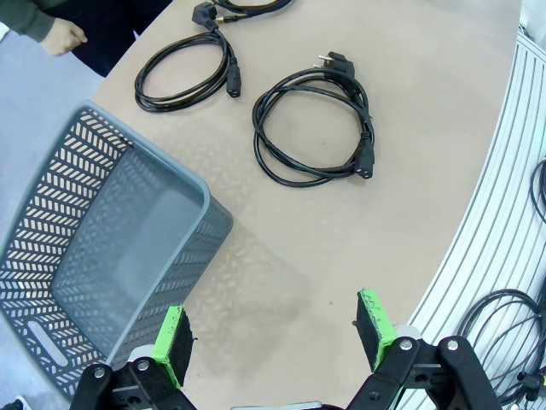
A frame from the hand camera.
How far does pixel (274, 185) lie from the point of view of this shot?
About 38.4 centimetres
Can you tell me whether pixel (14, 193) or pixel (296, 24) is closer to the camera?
Pixel (296, 24)
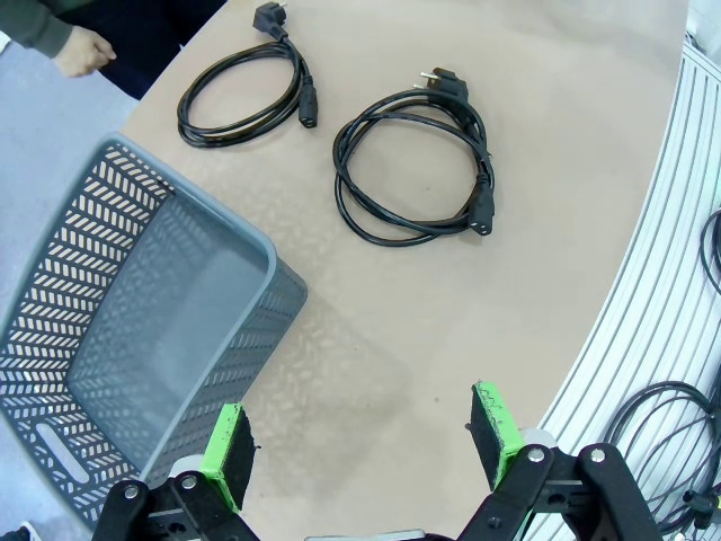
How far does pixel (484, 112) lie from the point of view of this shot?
About 39.1 centimetres
